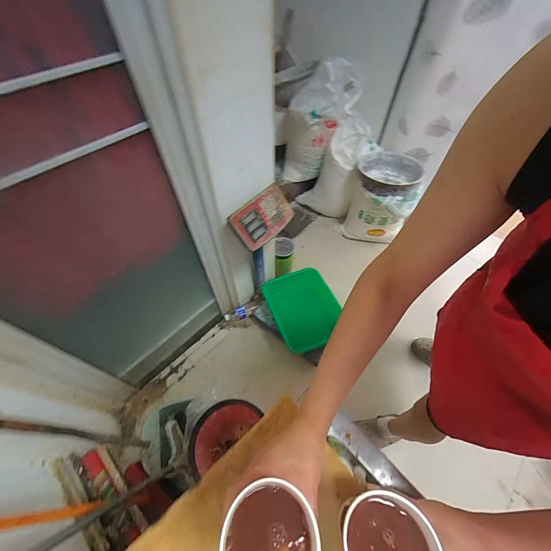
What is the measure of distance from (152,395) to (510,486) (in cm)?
147.5

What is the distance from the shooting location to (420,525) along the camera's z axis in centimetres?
25.6

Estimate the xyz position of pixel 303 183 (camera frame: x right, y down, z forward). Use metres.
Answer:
(0.195, -0.647, 1.822)

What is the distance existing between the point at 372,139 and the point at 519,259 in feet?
5.098

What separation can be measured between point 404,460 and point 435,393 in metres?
0.653

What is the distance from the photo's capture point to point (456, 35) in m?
1.041

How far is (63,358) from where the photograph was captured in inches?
30.38

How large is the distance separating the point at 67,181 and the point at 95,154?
99mm

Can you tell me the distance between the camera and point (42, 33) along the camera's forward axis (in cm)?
48.7

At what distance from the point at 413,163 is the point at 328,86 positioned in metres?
0.612

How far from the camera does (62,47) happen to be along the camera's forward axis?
511 mm

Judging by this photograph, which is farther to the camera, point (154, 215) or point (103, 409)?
point (103, 409)

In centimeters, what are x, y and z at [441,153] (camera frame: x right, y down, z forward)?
(84.7, -62.2, 131.6)

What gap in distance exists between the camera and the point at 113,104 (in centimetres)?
52.2

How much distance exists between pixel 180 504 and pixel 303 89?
1.652 metres

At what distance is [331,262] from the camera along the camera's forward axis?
1.664m

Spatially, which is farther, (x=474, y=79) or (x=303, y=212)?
(x=303, y=212)

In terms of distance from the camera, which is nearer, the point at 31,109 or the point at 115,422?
the point at 31,109

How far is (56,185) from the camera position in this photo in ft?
1.905

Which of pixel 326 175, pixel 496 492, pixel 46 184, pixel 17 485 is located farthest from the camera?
pixel 326 175

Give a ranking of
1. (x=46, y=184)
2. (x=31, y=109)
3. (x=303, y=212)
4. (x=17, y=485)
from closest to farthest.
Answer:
(x=31, y=109)
(x=46, y=184)
(x=17, y=485)
(x=303, y=212)

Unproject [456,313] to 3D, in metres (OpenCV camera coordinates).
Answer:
(0.449, 0.094, 0.643)

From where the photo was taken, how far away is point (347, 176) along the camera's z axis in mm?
1524
